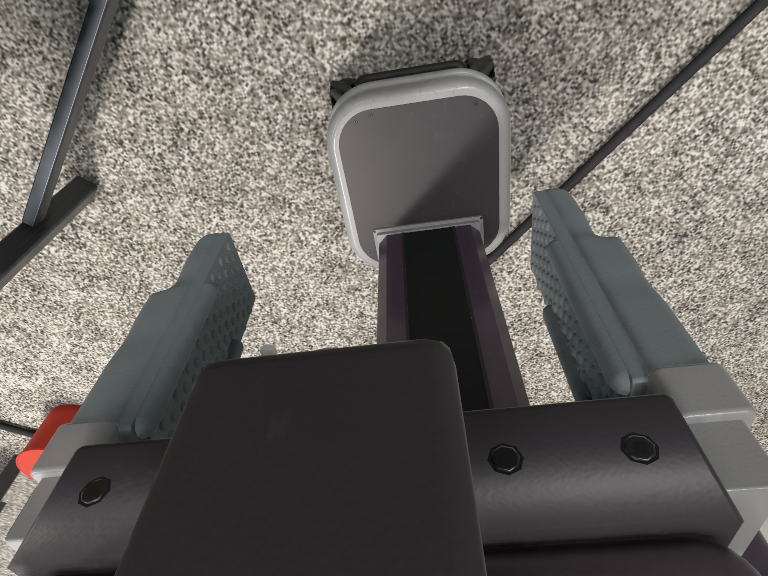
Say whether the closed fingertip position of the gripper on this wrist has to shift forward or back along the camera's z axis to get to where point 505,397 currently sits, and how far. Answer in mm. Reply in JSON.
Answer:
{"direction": "forward", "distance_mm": 580}

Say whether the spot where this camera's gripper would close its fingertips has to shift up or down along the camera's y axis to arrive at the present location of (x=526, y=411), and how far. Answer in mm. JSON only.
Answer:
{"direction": "down", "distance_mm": 31}

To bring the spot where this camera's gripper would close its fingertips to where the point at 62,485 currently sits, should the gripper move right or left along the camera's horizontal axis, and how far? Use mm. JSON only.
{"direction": "left", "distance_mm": 49}

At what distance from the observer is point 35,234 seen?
3.752ft

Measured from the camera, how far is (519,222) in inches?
56.86

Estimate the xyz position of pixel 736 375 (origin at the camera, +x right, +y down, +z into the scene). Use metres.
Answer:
(1.361, 0.338, 1.856)

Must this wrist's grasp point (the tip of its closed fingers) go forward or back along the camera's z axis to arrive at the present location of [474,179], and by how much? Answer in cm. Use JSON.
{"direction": "forward", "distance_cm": 93.6}

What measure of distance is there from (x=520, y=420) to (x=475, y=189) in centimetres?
108.4

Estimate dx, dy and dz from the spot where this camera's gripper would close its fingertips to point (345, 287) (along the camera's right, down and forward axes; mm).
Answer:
(-128, 11, 1441)

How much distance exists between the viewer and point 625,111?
4.072 feet

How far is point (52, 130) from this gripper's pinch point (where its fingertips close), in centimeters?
113.8

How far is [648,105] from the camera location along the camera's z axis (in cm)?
120.7

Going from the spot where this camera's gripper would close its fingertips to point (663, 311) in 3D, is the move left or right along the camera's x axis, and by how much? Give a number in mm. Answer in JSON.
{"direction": "right", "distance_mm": 56}

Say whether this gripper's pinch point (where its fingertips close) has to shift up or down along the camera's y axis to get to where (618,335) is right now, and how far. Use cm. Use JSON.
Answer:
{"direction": "down", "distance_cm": 2.2}

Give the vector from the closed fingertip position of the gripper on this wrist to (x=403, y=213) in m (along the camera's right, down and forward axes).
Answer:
(0.047, -0.165, 0.991)

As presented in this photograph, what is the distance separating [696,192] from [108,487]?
163.9cm

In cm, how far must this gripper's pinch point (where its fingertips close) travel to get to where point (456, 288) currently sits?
81.8

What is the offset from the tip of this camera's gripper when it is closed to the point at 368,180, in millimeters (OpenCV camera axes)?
(-35, -232, 939)

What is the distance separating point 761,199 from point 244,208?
150.7 centimetres

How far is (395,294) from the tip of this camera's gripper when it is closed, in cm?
82.1
